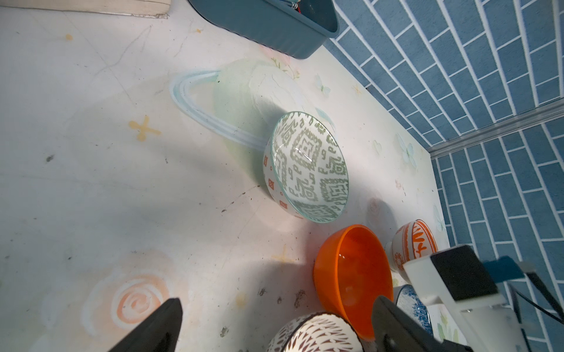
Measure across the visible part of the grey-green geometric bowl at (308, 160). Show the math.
Physical size ≈ 11.8 cm
Edges: (284, 114), (333, 219)
Size in the image = sqrt((333 - 284)^2 + (219 - 114)^2) = 116 px
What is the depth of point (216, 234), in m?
0.191
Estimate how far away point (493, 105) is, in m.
0.563
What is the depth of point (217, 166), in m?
0.208
